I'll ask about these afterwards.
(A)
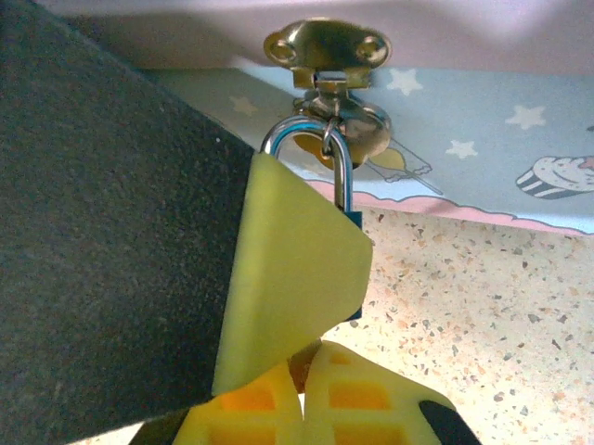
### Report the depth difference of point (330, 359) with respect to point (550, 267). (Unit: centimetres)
Roughly -6.2cm.

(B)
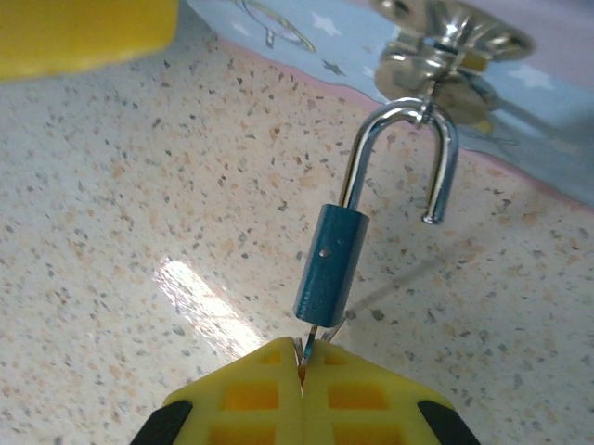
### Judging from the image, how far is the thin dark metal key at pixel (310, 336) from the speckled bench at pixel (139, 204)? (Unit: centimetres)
Roughly 8.7cm.

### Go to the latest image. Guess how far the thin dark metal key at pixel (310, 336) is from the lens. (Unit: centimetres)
Roughly 8.6cm.

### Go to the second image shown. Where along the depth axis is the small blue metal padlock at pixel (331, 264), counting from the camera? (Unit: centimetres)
Roughly 7.2cm.

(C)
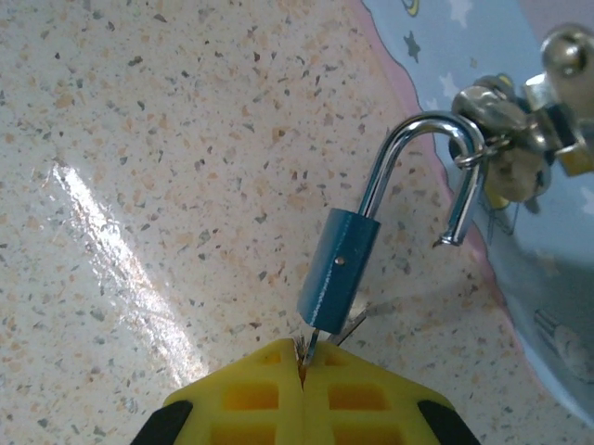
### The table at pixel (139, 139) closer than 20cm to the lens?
Yes.

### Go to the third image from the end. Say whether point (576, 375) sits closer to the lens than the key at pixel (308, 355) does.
No.

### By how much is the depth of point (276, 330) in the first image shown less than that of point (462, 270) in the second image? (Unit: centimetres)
5.0cm.

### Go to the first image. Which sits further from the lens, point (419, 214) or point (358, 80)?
Point (419, 214).

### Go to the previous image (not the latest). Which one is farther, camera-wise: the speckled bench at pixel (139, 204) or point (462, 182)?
The speckled bench at pixel (139, 204).

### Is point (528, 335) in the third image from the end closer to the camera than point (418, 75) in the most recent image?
No.

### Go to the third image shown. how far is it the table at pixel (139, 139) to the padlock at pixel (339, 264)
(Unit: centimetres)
Roughly 7.3cm.

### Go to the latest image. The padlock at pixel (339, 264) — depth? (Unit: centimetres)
Roughly 7.2cm.

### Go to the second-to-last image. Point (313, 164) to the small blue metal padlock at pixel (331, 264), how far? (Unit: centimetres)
Roughly 5.5cm.

